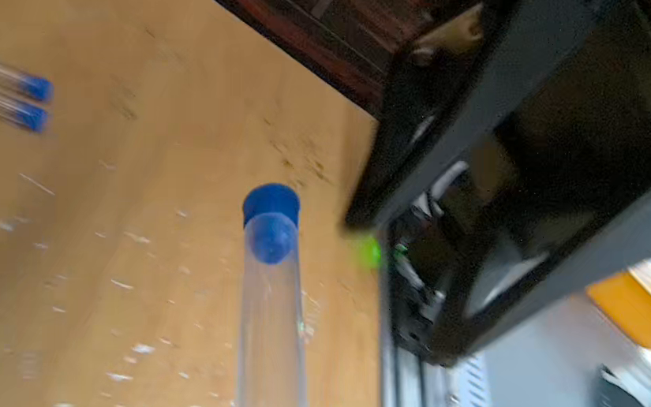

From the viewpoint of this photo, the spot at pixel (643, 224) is 168 millimetres away.
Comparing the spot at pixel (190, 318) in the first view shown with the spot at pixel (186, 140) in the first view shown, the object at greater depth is the spot at pixel (186, 140) in the first view shown.
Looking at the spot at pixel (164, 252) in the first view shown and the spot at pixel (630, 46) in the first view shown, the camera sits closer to the spot at pixel (630, 46) in the first view shown.
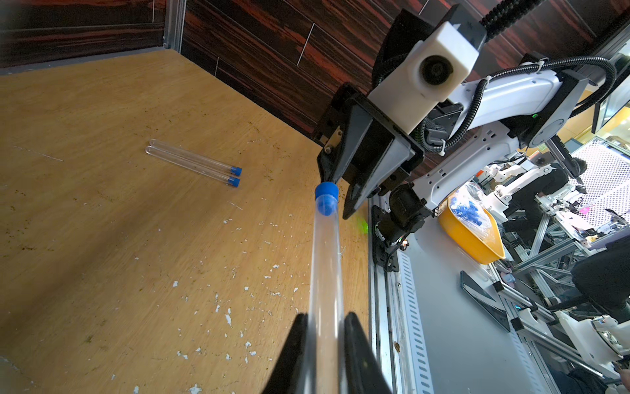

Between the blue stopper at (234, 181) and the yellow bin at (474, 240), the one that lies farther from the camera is the yellow bin.
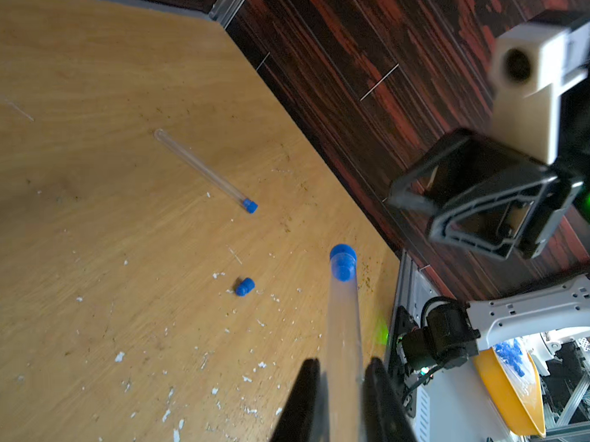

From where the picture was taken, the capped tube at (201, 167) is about 436 millimetres away.
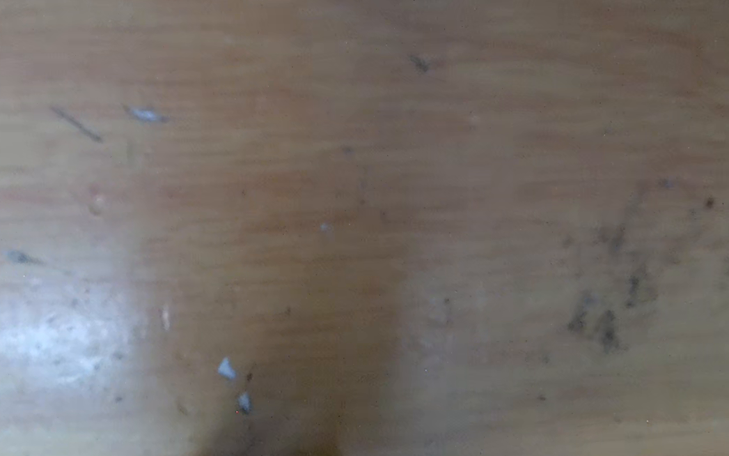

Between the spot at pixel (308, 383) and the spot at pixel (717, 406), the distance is 74 millimetres.
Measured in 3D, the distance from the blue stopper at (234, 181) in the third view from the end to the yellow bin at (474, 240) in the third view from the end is 787 millimetres.
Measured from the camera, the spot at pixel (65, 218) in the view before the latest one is 301 millimetres away.
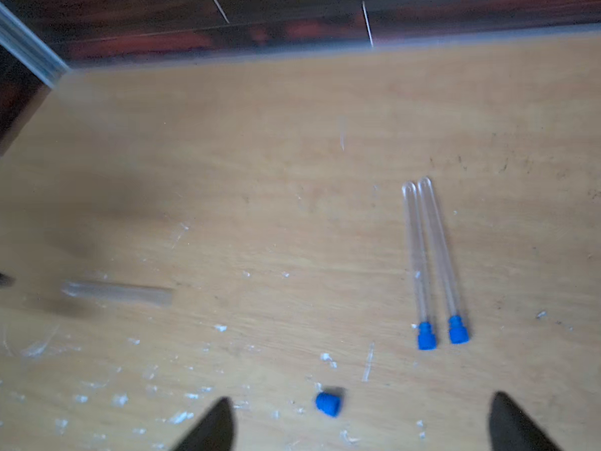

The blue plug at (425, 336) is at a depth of 284 millimetres.
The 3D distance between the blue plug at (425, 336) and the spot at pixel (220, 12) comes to 532 millimetres.
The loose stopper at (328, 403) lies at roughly 291 millimetres from the camera.
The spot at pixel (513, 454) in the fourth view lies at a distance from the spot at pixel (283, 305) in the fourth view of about 53 millimetres.
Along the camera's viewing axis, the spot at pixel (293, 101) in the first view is 651 millimetres out.
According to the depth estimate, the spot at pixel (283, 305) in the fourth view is 74 millimetres from the camera.
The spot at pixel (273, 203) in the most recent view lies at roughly 422 millimetres from the camera.
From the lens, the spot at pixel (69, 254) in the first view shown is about 335 millimetres away.
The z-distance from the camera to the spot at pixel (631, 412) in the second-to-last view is 97 millimetres.
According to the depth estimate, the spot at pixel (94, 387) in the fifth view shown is 402 millimetres from the camera.
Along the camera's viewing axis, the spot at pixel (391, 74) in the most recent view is 447 millimetres out.
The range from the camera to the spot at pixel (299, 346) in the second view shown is 68 millimetres.
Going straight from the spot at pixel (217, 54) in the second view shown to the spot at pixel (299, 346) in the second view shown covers 823 millimetres.
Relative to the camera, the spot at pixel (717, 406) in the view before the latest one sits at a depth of 101 millimetres.
